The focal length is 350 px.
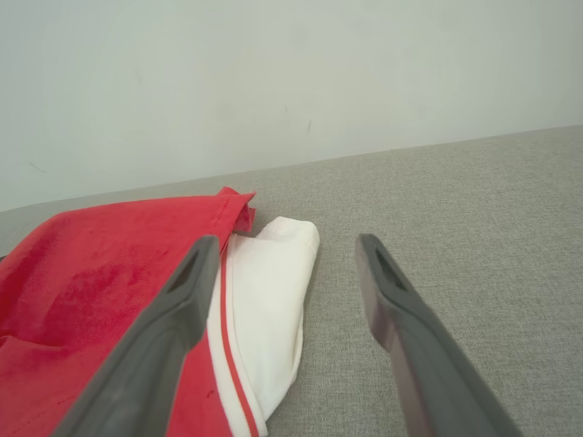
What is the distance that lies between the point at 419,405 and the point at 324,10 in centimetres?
50.9

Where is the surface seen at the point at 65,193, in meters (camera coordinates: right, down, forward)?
(-0.446, -0.050, 0.686)

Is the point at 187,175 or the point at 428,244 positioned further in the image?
the point at 187,175

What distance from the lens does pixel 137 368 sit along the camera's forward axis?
0.07 m

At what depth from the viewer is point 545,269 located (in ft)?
0.66

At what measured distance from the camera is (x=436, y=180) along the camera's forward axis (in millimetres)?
308

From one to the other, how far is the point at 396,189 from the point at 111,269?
235mm

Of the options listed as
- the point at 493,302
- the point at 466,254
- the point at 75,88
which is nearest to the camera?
the point at 493,302

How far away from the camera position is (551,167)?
29.3 cm

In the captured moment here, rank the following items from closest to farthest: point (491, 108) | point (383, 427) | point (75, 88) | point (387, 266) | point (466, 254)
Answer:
point (387, 266)
point (383, 427)
point (466, 254)
point (491, 108)
point (75, 88)

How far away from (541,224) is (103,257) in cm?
29.8

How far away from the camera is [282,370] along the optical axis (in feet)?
0.59

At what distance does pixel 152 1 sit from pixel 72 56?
170mm

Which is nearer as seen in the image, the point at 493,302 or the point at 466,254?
the point at 493,302

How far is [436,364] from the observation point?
68 millimetres

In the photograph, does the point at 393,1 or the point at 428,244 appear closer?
the point at 428,244

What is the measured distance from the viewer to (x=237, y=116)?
556 millimetres

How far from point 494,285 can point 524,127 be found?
1.376 feet

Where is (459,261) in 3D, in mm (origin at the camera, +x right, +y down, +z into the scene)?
(109, 28, 220)

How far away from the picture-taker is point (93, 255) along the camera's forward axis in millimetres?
231

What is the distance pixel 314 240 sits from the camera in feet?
0.80

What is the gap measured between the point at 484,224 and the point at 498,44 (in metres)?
0.35

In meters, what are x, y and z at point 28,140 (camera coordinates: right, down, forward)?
(-0.487, -0.144, 0.634)
